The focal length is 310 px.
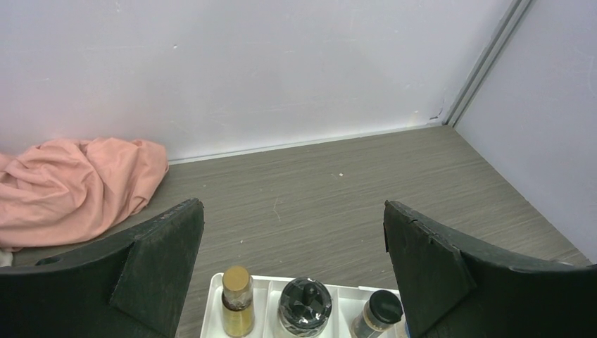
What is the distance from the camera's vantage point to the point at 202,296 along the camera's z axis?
1.486ft

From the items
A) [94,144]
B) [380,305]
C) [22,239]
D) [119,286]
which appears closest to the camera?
[119,286]

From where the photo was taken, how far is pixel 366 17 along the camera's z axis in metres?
0.568

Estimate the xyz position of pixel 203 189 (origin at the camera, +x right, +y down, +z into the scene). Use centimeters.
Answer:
(-18.3, 3.6, 58.9)

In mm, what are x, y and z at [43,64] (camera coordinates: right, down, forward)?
(-376, -157, 444)

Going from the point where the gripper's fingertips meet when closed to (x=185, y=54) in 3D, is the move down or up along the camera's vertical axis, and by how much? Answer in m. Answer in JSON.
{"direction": "up", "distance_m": 0.212}

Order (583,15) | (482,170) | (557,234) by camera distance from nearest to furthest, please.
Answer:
(583,15), (557,234), (482,170)

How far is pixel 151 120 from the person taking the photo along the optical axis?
56.7 cm

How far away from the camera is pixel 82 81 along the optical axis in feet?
1.568

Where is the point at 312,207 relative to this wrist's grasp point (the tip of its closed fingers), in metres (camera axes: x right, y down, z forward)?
(0.031, 0.053, 0.444)

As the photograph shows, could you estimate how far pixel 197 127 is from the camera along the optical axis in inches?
24.15

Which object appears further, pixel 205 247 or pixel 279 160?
pixel 279 160

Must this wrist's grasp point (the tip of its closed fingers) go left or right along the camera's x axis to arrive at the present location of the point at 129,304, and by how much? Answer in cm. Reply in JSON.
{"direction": "left", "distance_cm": 4.5}

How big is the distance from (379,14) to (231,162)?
0.412 m

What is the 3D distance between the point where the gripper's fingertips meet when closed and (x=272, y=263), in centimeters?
38.0

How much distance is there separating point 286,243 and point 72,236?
332 mm

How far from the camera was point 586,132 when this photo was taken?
58.3 cm

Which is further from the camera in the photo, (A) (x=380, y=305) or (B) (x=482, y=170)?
(B) (x=482, y=170)

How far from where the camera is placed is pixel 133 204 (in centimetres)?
51.5

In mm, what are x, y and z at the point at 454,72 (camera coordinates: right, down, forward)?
(388, -245, 750)

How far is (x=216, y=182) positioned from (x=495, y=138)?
68.7 centimetres

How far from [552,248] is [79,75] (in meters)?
0.906

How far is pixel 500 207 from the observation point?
654 millimetres

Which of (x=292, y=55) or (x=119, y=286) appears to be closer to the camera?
(x=119, y=286)

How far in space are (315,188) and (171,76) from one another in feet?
1.114

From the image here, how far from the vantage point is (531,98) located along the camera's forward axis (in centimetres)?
66.8

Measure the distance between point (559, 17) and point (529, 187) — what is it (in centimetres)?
35.6
